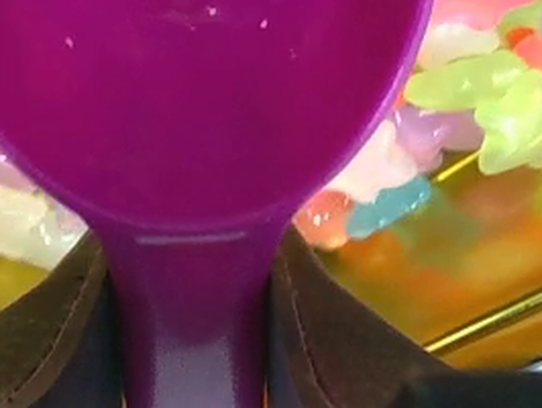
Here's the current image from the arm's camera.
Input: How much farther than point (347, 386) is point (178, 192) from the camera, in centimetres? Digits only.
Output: 2.6
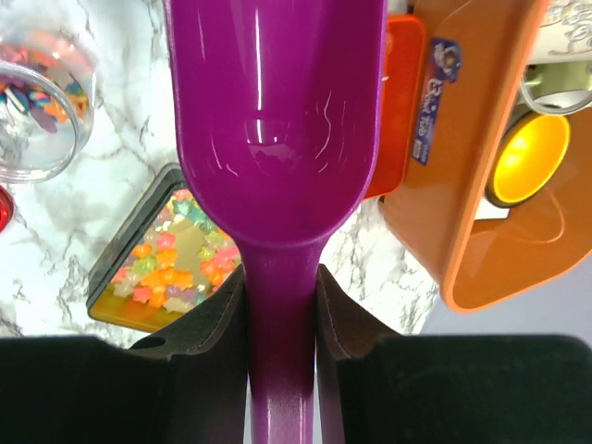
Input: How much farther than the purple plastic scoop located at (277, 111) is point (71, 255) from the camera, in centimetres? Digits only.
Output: 26.5
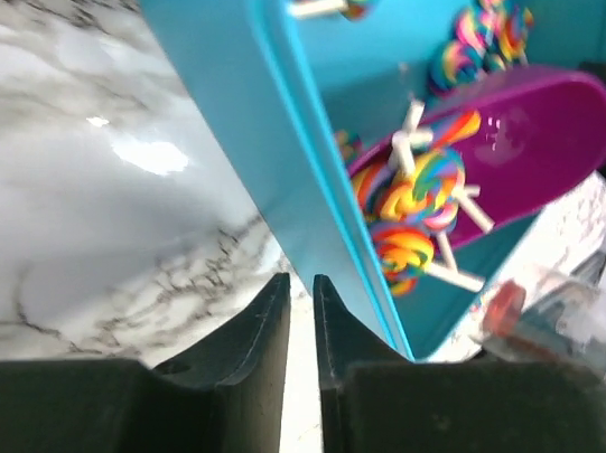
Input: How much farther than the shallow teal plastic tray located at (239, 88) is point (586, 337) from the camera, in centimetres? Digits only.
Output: 15.9
